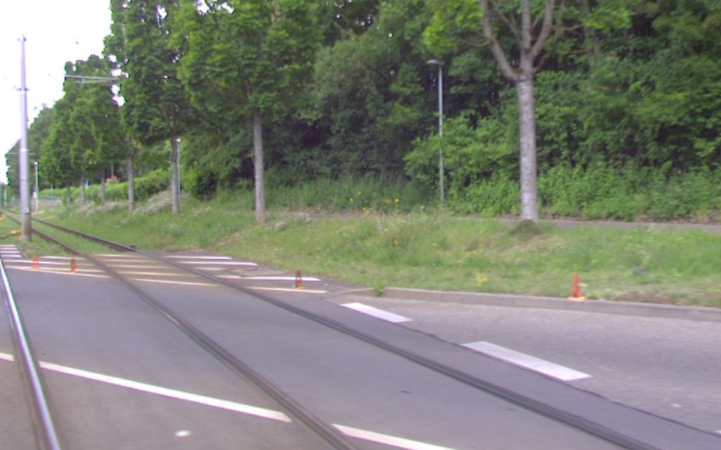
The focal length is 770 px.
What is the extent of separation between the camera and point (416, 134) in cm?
2216

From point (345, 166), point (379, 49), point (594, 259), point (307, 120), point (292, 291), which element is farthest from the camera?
point (307, 120)

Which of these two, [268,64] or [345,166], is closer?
[268,64]

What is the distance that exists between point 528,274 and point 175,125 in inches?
881

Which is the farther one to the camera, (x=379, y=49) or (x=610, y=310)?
(x=379, y=49)

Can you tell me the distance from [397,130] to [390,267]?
12.3m

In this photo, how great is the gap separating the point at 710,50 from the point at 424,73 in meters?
8.76

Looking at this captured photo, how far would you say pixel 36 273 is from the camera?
1547cm

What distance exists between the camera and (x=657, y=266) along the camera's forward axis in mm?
9434

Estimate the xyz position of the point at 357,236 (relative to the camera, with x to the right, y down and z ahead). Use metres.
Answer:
(-0.05, 0.21, 15.09)

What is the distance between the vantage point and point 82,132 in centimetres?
4607

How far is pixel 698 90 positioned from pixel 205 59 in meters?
11.9

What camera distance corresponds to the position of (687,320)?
24.8 feet

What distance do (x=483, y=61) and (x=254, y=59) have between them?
5868 millimetres

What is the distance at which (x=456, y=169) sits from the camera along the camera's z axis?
64.9 ft

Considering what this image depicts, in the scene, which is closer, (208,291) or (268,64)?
(208,291)

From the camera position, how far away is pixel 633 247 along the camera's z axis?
10.1 metres

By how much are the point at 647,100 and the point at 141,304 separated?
1075 centimetres

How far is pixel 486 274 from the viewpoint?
9.92 m

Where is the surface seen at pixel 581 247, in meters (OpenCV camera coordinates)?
(2.94, 0.28, 10.24)

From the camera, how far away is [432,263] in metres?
11.7

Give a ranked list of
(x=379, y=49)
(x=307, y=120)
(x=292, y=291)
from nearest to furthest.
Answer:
1. (x=292, y=291)
2. (x=379, y=49)
3. (x=307, y=120)

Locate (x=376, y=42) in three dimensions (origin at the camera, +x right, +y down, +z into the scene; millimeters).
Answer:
(483, -5281, 22703)
